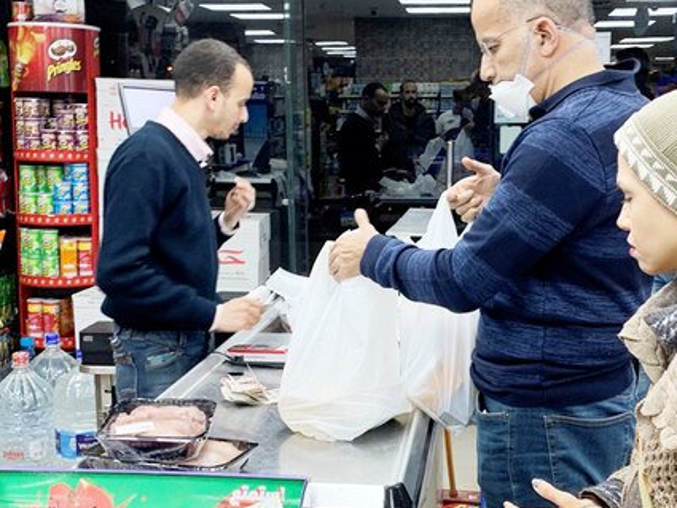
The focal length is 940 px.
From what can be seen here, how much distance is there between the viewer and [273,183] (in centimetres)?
634

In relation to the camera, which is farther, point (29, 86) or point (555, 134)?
point (29, 86)

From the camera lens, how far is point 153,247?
2.84 metres

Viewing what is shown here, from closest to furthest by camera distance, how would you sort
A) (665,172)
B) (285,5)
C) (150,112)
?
(665,172) → (150,112) → (285,5)

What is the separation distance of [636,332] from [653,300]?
0.06 metres

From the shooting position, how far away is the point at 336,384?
2.03m

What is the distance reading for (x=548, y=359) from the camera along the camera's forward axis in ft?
6.16

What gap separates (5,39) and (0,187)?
3.01ft

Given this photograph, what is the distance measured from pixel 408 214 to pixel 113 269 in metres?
2.93

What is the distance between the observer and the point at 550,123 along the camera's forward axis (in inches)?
70.5

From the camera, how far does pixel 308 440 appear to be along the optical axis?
6.71 feet

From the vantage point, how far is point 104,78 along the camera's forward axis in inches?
216

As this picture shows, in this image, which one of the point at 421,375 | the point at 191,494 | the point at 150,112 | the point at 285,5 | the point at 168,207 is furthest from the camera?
the point at 285,5

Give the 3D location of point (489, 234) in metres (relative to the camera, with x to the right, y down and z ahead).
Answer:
(0.29, -0.04, 1.78)

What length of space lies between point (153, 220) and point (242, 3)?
3.85 meters

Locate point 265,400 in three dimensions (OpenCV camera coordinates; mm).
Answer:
(-176, 355, 2299)

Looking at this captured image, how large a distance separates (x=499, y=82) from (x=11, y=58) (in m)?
4.06

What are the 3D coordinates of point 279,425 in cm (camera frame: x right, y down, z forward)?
(-13, 39, 215)

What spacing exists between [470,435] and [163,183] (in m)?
3.18

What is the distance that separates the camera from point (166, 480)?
1.65 m

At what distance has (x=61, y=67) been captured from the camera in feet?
17.6

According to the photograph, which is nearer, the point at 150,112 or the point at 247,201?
the point at 247,201

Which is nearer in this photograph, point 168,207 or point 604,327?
point 604,327
